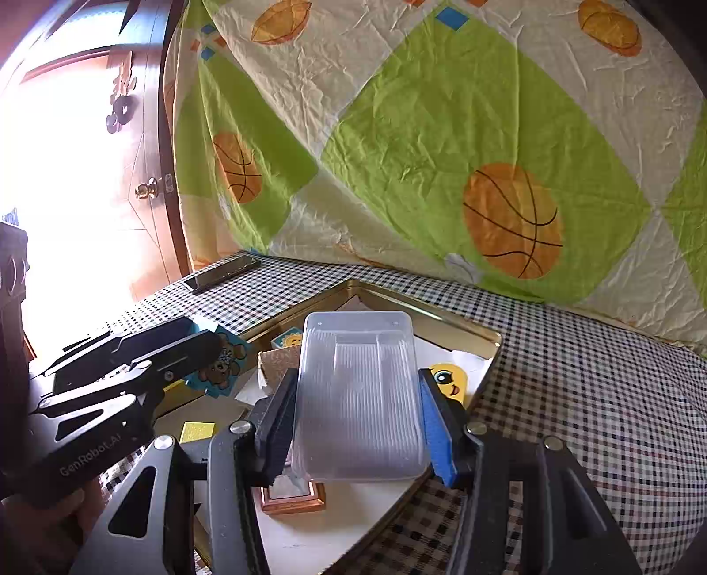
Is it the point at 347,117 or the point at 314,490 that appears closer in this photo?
the point at 314,490

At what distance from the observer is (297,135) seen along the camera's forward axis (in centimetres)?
39.0

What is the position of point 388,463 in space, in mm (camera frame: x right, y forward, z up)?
(12, 87, -58)

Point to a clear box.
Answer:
[360, 396]

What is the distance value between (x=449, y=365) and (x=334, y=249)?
33.3 cm

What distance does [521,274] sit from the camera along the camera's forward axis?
336mm

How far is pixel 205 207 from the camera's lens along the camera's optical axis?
57.0 cm

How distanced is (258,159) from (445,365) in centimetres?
47.7

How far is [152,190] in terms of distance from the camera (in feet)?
1.83

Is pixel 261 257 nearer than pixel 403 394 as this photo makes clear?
No

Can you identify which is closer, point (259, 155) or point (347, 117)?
point (347, 117)

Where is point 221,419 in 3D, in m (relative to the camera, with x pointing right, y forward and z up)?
(-0.117, 0.198, -0.100)

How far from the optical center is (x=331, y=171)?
1.337 ft

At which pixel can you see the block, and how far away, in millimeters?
[223, 363], 143 millimeters

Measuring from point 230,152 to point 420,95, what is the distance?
38.3cm

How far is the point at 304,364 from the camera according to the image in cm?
11.5

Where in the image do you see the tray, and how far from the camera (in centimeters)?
(446,316), 26.7 centimeters

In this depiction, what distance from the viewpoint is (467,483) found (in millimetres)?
60

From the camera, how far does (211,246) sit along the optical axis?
62.8 centimetres

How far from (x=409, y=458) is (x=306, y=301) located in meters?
0.22
